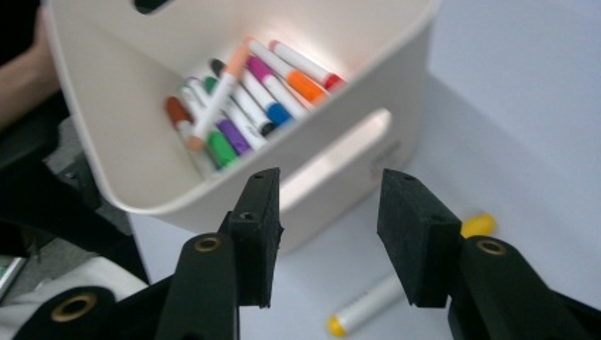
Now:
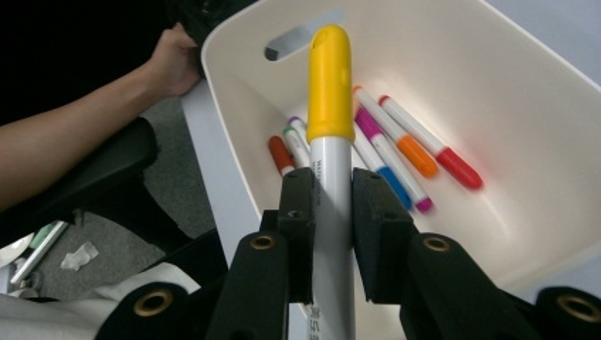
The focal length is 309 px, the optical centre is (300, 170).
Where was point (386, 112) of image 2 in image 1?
[276, 56]
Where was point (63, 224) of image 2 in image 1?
[18, 263]
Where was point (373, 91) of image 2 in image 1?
[264, 39]
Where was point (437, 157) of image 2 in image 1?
[322, 84]
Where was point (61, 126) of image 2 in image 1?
out of view
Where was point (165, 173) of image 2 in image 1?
hidden
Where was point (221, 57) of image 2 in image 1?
[79, 7]
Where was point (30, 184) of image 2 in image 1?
out of view
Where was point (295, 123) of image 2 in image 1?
[192, 83]
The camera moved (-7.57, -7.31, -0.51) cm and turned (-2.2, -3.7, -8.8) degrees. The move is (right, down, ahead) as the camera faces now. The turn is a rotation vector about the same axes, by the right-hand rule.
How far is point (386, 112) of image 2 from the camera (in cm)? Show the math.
In image 1: (276, 56)
Lens distortion: small
Without the rotation = (276, 56) rotated by (2.2, 3.7, 8.8) degrees = (315, 42)
Shift in x = 315 - 386 = -71 px
Pixels from centre = 315 - 300 = 15 px
Depth = (focal length * move right - pixels from centre * move ahead) / shift = (309 * (-7.57) - 15 * (-0.51)) / (-71) = (-2339.13 - (-7.65)) / (-71) = -2331.48 / (-71) = 32.8 cm
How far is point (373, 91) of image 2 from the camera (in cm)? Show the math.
In image 1: (264, 39)
Lens distortion: small
Without the rotation = (264, 39) rotated by (2.2, 3.7, 8.8) degrees = (305, 23)
Shift in x = 305 - 373 = -68 px
Pixels from centre = 305 - 300 = 5 px
Depth = (focal length * move right - pixels from centre * move ahead) / shift = (309 * (-7.57) - 5 * (-0.51)) / (-68) = (-2339.13 - (-2.55)) / (-68) = -2336.58 / (-68) = 34.4 cm
